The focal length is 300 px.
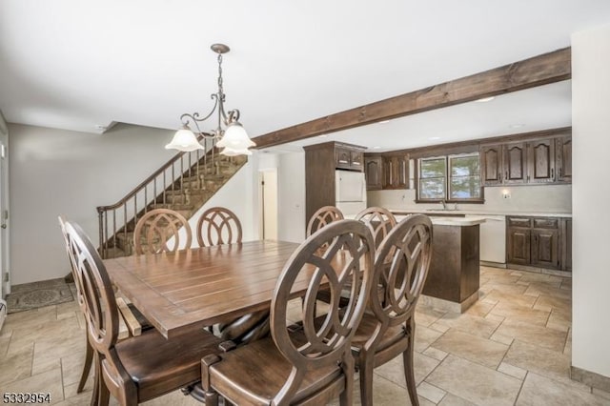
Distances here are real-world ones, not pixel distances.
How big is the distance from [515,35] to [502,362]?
223 cm

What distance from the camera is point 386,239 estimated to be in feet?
4.31

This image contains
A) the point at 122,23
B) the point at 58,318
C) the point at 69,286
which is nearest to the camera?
the point at 122,23

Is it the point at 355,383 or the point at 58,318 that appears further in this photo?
the point at 58,318

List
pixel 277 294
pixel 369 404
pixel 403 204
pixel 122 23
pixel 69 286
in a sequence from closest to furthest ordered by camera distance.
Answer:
pixel 277 294
pixel 369 404
pixel 122 23
pixel 69 286
pixel 403 204

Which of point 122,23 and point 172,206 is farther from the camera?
point 172,206

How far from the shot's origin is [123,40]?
6.33 feet

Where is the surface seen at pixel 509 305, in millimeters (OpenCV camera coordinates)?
(2213, 1109, 3277)

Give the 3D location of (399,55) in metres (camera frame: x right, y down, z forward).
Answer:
(0.69, -1.07, 2.20)

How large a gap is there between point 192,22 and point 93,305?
1564 mm

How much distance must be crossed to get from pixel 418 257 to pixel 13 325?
3.58 metres

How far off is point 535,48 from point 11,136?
576cm

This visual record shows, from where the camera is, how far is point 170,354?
4.40 feet

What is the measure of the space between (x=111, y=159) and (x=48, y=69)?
2.75 meters

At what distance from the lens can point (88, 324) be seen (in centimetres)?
151

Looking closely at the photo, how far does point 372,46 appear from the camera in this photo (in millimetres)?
2061

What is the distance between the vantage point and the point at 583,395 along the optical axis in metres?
1.80

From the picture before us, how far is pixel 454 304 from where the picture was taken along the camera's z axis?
3.12 m

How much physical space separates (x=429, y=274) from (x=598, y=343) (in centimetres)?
152

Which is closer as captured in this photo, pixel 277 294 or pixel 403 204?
pixel 277 294

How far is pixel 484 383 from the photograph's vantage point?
1940mm

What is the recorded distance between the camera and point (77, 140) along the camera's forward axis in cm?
447

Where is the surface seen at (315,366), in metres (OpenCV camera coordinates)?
(0.04, 0.57, 1.06)
